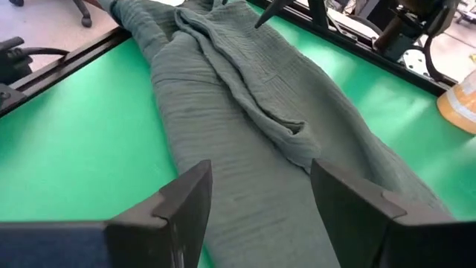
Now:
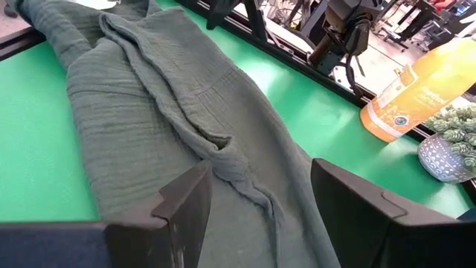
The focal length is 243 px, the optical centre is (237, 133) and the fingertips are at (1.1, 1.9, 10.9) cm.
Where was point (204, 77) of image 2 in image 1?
[269, 66]
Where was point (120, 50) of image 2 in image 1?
[194, 41]
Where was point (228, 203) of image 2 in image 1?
[302, 189]
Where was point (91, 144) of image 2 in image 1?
[175, 128]
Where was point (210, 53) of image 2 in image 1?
[274, 42]
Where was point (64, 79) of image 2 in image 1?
[148, 70]
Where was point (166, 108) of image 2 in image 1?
[239, 94]
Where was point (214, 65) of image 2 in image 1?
[279, 53]
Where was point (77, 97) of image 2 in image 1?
[161, 85]
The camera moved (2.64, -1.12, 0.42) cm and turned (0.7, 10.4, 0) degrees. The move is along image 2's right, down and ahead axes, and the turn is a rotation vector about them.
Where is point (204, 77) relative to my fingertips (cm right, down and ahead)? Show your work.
Match in image 1: (269, 66)
Lens distortion: small
Without the rotation = (269, 66) rotated by (-0.7, -10.4, 0) degrees = (225, 70)
Disparity in x = 225 − 204 = 21 px
Pixels from centre = 225 − 237 = -12 px
Depth = (focal length × move right − pixels from centre × move ahead) / disparity = (243 × 2.64 − (-12) × 0.42) / 21 = (641.52 − (-5.04)) / 21 = 646.56 / 21 = 30.8 cm
Right of the camera = (x − centre x) × depth / focal length = (204 − 237) × 30.8 / 243 = -4.2 cm
Down from the camera = (y − centre y) × depth / focal length = (77 − 133) × 30.8 / 243 = -7.1 cm
Offset = (right, down, depth) − fingertips = (-4.2, -7.1, 30.8) − (1.1, 1.9, 10.9) = (-5.3, -9.0, 19.9) cm
Between the fingers? no
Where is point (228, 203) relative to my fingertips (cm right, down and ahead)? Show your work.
Match in image 1: (302, 189)
Lens distortion: small
Without the rotation = (302, 189) rotated by (-0.7, -10.4, 0) degrees = (257, 190)
Disparity in x = 257 − 228 = 29 px
Pixels from centre = 257 − 237 = 20 px
Depth = (focal length × move right − pixels from centre × move ahead) / disparity = (243 × 2.64 − 20 × 0.42) / 29 = (641.52 − 8.4) / 29 = 633.12 / 29 = 21.8 cm
Right of the camera = (x − centre x) × depth / focal length = (228 − 237) × 21.8 / 243 = -0.8 cm
Down from the camera = (y − centre y) × depth / focal length = (203 − 133) × 21.8 / 243 = 6.3 cm
Offset = (right, down, depth) − fingertips = (-0.8, 6.3, 21.8) − (1.1, 1.9, 10.9) = (-1.9, 4.4, 10.9) cm
Between the fingers? no
